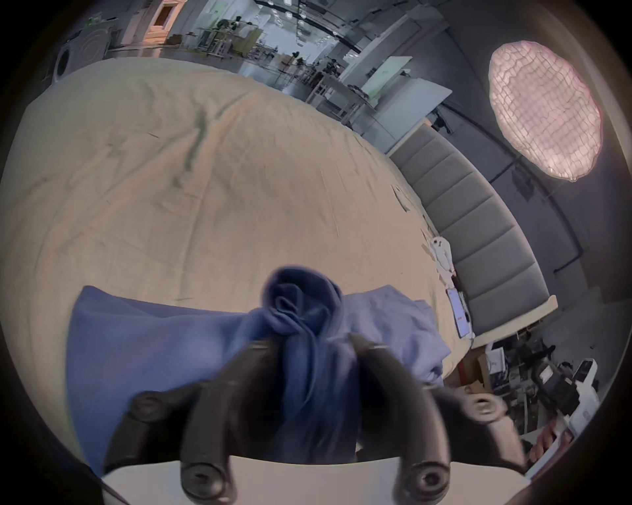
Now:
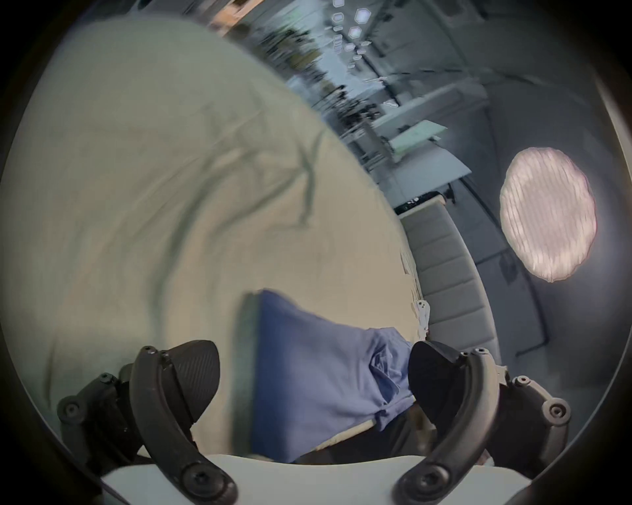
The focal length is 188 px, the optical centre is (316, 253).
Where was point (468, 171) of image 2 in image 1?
[449, 91]
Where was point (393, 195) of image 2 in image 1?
[382, 140]
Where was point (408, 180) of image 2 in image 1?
[392, 120]
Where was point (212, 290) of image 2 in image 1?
[59, 295]
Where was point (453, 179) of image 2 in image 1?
[436, 105]
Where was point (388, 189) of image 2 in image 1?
[375, 136]
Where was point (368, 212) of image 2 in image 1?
[327, 149]
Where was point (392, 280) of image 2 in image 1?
[379, 219]
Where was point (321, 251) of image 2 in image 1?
[205, 207]
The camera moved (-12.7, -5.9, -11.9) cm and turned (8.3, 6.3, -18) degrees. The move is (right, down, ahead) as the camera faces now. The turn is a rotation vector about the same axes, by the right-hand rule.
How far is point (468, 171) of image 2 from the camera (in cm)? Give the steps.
Match in image 1: (449, 91)
Lens distortion: too large to triangulate
Estimated depth ≈ 206.7 cm
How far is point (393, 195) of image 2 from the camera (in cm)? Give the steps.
Match in image 1: (382, 140)
Lens distortion: too large to triangulate
Estimated depth ≈ 306.2 cm
